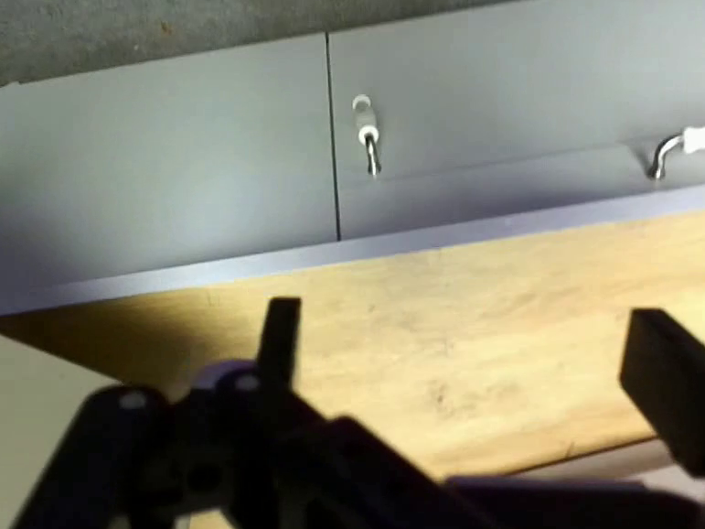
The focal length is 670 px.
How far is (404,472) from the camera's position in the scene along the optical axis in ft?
0.300

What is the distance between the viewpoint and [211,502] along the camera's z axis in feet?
0.393

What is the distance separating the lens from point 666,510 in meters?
0.096

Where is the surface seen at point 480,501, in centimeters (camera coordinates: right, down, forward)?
(1.8, 3.4, 9.6)

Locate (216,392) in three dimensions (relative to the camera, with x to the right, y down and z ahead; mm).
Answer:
(-25, 23, 119)

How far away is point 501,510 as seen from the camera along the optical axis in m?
0.094

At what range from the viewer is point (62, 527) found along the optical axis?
8.6 cm

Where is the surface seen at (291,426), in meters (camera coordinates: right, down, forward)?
(-0.010, 0.026, 0.106)

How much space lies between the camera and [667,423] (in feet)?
0.470

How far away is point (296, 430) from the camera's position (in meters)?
0.102

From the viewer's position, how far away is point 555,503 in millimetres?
96

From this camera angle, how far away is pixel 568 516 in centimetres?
9.4
